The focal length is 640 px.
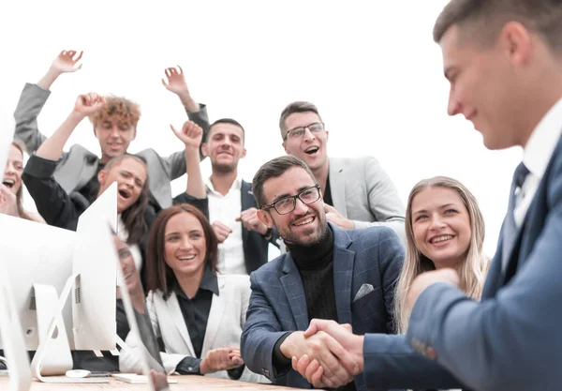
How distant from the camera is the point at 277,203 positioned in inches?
82.7

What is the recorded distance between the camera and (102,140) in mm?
3105

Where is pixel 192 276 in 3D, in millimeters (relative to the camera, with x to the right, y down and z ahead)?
(-373, 339, 2691)

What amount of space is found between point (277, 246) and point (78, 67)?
1435mm

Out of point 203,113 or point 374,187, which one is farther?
point 203,113

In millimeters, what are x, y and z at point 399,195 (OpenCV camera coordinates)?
(540, 0, 2912)

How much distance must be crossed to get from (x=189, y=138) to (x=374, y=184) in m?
0.94

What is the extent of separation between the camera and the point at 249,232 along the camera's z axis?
295 centimetres

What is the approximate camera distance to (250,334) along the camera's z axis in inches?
73.4

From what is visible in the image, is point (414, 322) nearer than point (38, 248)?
Yes

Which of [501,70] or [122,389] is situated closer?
[501,70]

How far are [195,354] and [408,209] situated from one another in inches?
41.0

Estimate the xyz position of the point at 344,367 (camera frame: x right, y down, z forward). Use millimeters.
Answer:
(126, 341, 1272)

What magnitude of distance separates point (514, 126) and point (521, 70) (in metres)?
0.07

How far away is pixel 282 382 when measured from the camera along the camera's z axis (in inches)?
77.1

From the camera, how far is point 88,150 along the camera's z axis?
313 centimetres

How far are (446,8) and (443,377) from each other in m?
0.52

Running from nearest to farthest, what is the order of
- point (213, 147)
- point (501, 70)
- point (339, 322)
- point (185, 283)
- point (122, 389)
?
point (501, 70), point (122, 389), point (339, 322), point (185, 283), point (213, 147)

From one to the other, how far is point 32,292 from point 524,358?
125cm

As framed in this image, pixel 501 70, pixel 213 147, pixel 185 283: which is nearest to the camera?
pixel 501 70

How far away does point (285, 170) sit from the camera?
212 centimetres

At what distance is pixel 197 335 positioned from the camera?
256 cm

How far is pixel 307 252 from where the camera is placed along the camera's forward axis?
79.9 inches
